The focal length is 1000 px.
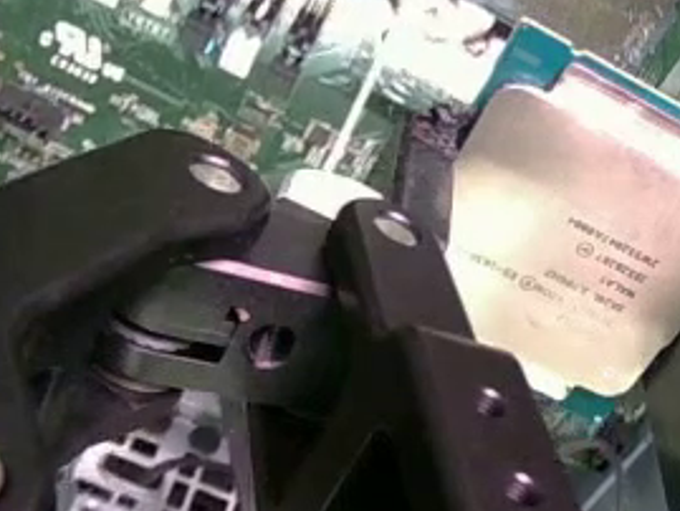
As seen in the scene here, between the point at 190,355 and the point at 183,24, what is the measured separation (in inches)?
5.35

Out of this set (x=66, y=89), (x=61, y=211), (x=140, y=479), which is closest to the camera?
(x=61, y=211)

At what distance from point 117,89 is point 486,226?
0.476ft

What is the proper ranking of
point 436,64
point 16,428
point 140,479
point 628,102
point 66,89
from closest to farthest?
point 16,428
point 628,102
point 436,64
point 66,89
point 140,479

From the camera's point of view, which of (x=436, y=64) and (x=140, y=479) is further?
(x=140, y=479)

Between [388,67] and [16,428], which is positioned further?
[388,67]

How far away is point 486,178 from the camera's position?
139 mm

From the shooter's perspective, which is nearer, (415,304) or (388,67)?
(415,304)

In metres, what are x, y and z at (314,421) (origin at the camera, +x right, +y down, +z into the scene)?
(-0.003, 0.019, 0.114)

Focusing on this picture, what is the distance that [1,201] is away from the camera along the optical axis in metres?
0.092

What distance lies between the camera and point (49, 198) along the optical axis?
95 mm

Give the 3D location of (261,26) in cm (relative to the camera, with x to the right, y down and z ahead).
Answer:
(-1.7, -5.1, 23.3)

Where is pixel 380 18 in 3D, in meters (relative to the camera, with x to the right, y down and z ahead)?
(0.010, -0.055, 0.238)

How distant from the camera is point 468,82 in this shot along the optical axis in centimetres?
23.7

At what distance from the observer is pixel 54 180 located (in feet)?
0.320

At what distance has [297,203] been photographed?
12.4cm

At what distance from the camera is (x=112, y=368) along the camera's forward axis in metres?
0.104

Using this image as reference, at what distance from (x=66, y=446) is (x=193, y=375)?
1.4 cm

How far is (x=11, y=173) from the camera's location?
0.914ft

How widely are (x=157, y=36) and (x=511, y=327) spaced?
13.8cm

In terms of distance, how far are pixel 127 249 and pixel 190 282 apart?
11 mm

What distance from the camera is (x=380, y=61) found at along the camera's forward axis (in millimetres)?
244

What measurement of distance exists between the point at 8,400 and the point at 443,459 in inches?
1.24
